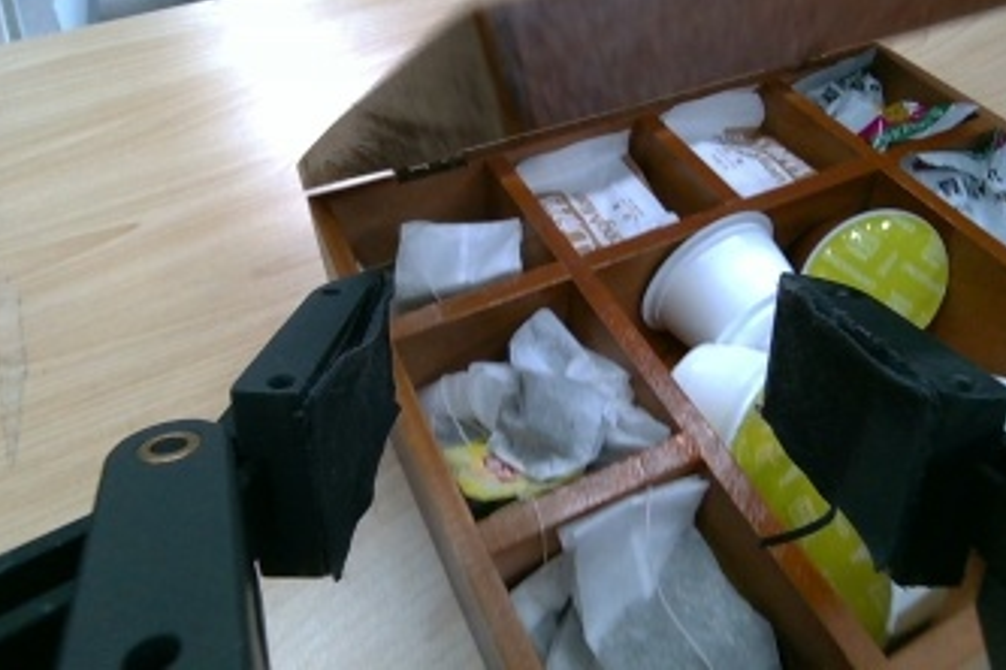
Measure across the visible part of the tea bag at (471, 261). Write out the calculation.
True span ≈ 3.9 cm
Opposite edges: (396, 264), (519, 260)
Span in the image = sqrt((519 - 396)^2 + (264 - 260)^2) = 123 px
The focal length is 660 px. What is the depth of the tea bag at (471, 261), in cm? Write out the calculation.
Distance = focal length * true span / span in the image = 660 * 3.9 / 123 = 20.9 cm
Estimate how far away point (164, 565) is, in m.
0.054
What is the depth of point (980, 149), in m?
0.255
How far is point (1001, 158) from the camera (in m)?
0.249
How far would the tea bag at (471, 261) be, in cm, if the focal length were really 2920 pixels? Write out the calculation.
Distance = focal length * true span / span in the image = 2920 * 3.9 / 123 = 92.6 cm
